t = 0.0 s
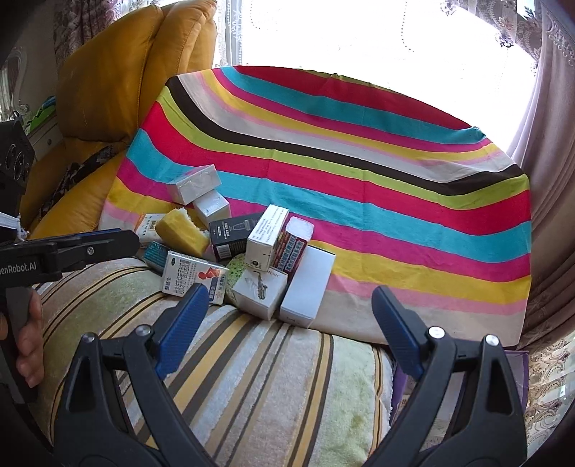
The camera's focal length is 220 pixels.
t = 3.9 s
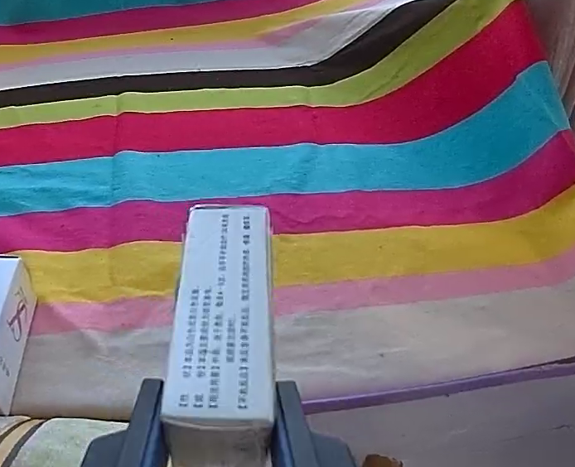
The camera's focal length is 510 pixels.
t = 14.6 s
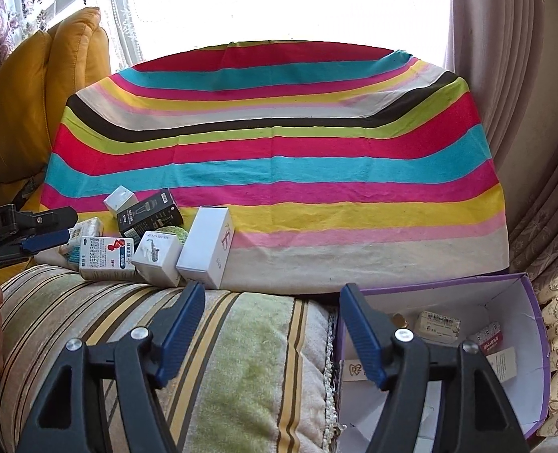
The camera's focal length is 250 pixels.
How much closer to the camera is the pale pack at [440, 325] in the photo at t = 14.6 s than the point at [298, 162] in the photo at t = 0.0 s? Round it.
6 inches.
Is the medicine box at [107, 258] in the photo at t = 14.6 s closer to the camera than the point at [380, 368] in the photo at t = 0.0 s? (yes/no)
No.
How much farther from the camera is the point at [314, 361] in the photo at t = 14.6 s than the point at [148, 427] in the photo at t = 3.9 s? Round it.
3 inches.
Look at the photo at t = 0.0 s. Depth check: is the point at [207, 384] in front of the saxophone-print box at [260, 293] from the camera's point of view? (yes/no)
Yes.
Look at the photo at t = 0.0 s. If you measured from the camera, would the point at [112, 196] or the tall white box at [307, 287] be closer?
The tall white box at [307, 287].
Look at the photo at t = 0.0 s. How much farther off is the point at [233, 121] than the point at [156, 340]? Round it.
18 inches.
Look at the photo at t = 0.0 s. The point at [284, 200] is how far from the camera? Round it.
14 inches.
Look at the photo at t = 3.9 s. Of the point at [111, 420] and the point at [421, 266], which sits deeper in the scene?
The point at [421, 266].
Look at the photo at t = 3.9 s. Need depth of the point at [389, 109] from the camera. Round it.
19 inches.
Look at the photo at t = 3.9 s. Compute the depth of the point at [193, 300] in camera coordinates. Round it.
5 inches.
